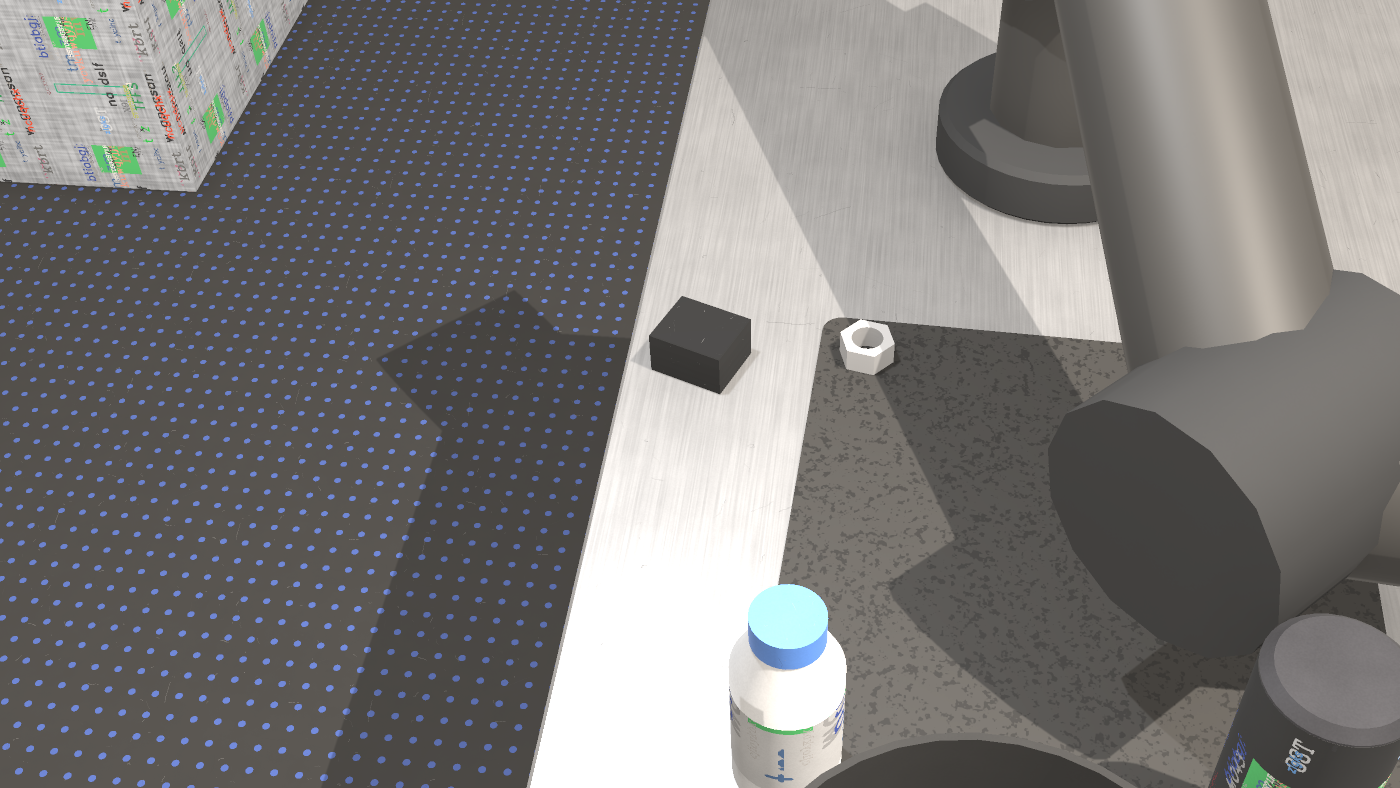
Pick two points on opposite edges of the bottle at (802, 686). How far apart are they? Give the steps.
True span ≈ 4.4 cm
Endpoints: (729, 686), (845, 686)
Span in the image = 845 - 729 = 116 px
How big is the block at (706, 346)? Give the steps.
True span ≈ 5.0 cm
Endpoints: (656, 328), (745, 360)
Span in the image = √((745 - 656)² + (360 - 328)²) = 95 px
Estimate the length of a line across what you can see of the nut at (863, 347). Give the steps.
True span ≈ 2.8 cm
Endpoints: (840, 347), (894, 347)
Span in the image = 894 - 840 = 54 px
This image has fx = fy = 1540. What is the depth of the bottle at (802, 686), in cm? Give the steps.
Depth = focal length × true span / span in the image = 1540 × 4.4 / 116 = 58.4 cm
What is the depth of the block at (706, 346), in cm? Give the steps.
Depth = focal length × true span / span in the image = 1540 × 5.0 / 95 = 81.1 cm
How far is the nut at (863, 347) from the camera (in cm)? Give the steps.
Depth = focal length × true span / span in the image = 1540 × 2.8 / 54 = 79.9 cm
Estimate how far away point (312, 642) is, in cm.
164.1
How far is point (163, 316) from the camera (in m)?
2.023
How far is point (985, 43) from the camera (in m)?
1.032
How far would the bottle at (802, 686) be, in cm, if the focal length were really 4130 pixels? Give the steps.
Depth = focal length × true span / span in the image = 4130 × 4.4 / 116 = 156.7 cm
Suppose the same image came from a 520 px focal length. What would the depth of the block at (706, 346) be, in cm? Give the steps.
Depth = focal length × true span / span in the image = 520 × 5.0 / 95 = 27.4 cm
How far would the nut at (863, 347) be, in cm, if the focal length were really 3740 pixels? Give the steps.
Depth = focal length × true span / span in the image = 3740 × 2.8 / 54 = 193.9 cm
